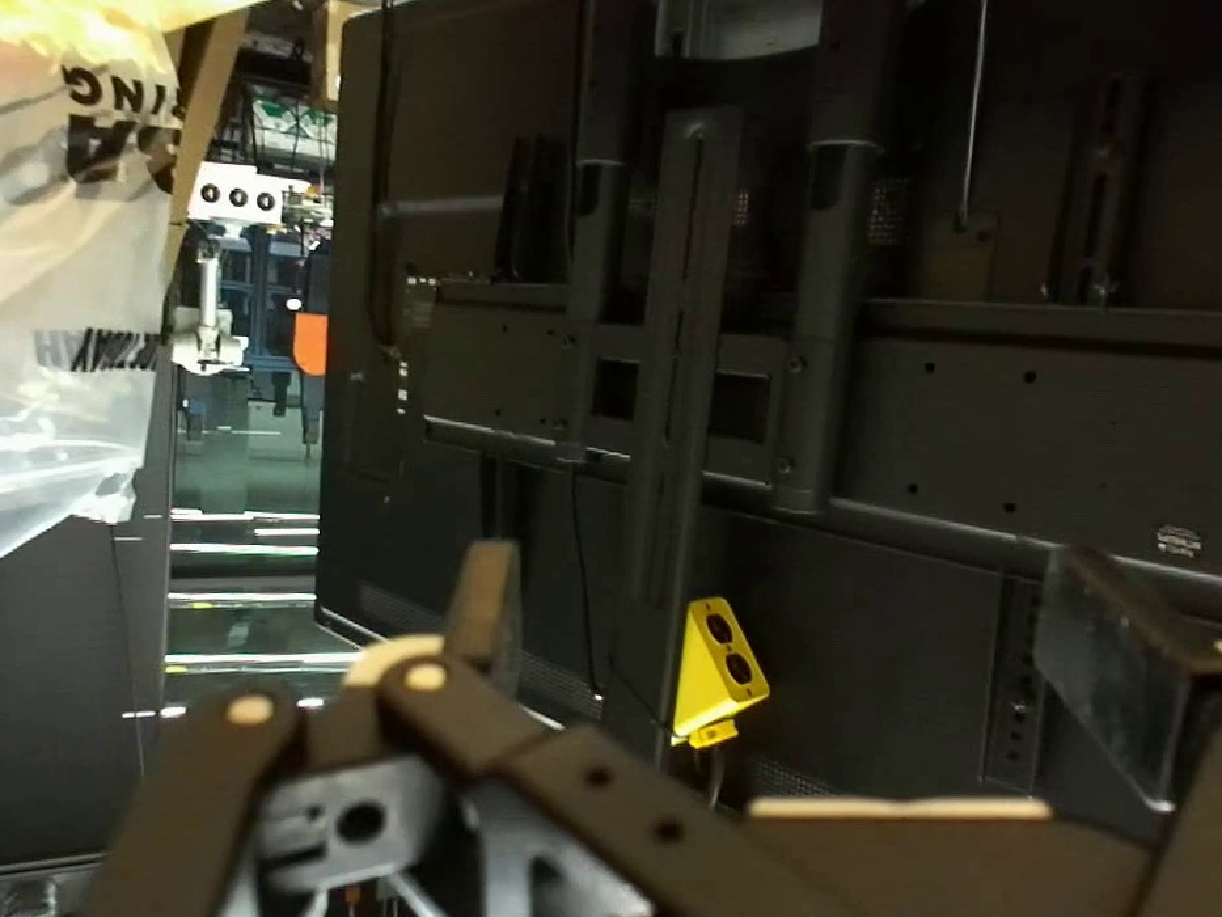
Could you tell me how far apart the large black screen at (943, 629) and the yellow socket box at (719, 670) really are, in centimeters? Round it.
19 cm
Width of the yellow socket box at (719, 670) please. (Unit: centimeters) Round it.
8 cm
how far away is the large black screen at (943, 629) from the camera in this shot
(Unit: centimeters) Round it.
71 cm
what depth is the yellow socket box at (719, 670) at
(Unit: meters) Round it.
0.81 m
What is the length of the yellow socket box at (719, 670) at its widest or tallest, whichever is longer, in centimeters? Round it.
12 cm
